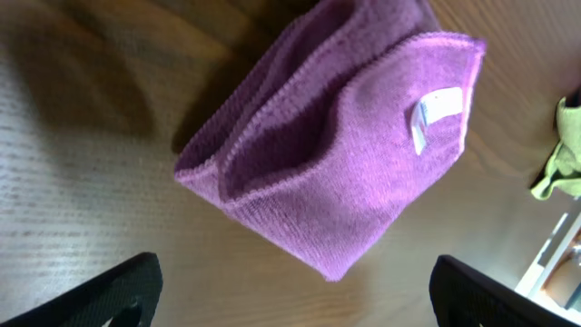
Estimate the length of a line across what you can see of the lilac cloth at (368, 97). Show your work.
Real size: about 11.8 cm
Opposite edges: (255, 230), (435, 19)
Size in the image = sqrt((435 - 255)^2 + (230 - 19)^2) = 277 px
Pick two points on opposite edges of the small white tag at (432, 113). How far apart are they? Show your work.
Real size: about 3.2 cm
Opposite edges: (412, 134), (459, 87)
Size in the image = sqrt((459 - 412)^2 + (134 - 87)^2) = 66 px
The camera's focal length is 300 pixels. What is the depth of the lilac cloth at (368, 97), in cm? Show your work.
Distance from the camera = focal length * real size / size in the image = 300 * 11.8 / 277 = 12.8 cm
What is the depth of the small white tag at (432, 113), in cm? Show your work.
Distance from the camera = focal length * real size / size in the image = 300 * 3.2 / 66 = 14.5 cm
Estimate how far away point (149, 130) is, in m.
0.12
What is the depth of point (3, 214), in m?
0.10
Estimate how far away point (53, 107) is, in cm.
10.0
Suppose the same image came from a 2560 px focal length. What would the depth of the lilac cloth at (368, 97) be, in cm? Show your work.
Distance from the camera = focal length * real size / size in the image = 2560 * 11.8 / 277 = 109.1 cm
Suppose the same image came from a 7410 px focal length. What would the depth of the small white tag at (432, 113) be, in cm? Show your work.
Distance from the camera = focal length * real size / size in the image = 7410 * 3.2 / 66 = 359.3 cm
